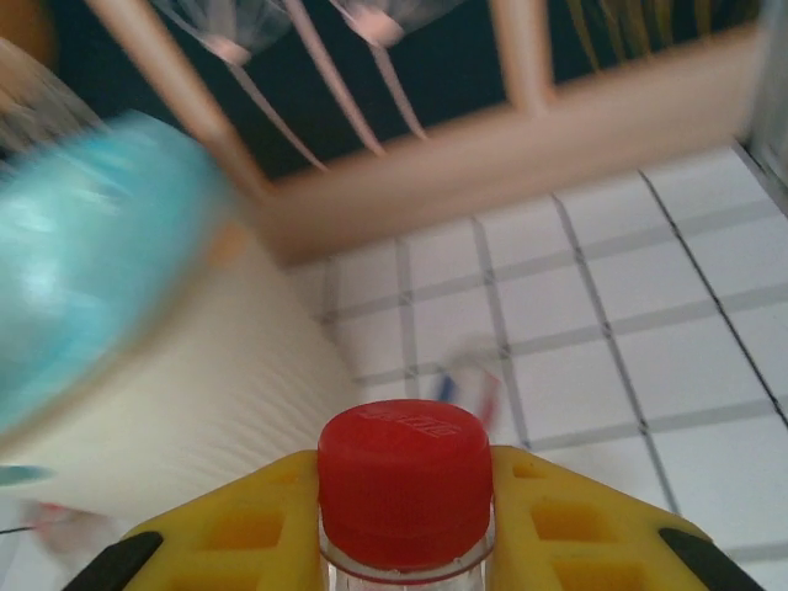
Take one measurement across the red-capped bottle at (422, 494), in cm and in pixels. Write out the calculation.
Real size ≈ 2.9 cm
Endpoints: (318, 494), (493, 494)
Size in pixels = 493 - 318 = 175 px
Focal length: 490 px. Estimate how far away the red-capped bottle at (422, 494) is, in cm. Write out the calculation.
Depth = focal length * real size / size in pixels = 490 * 2.9 / 175 = 8.1 cm
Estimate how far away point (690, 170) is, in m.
0.549
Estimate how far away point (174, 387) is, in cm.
27.3
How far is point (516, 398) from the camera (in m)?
0.461
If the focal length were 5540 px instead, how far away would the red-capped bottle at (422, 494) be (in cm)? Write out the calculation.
Depth = focal length * real size / size in pixels = 5540 * 2.9 / 175 = 91.8 cm
